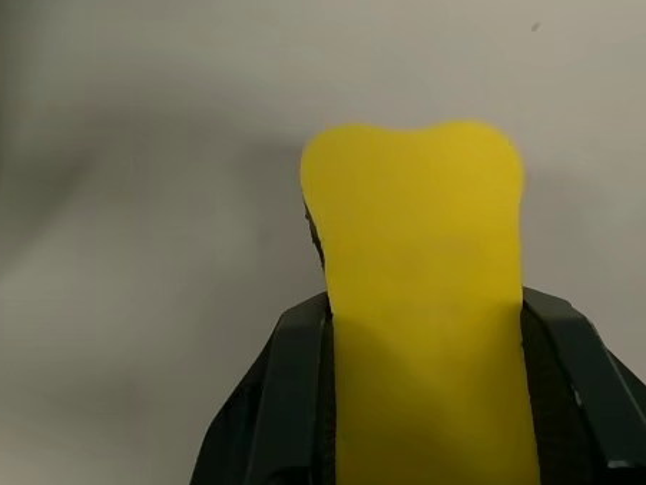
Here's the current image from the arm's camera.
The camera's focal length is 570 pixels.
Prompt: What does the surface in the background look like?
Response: It is a plain, pale grey or whitish surface with soft shadows and a small dark mark.

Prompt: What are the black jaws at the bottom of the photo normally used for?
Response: gripping and holding things

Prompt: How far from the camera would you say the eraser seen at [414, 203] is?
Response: Around 3.5 inches

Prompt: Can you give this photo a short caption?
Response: Yellow object with a wavy end in a black gripper

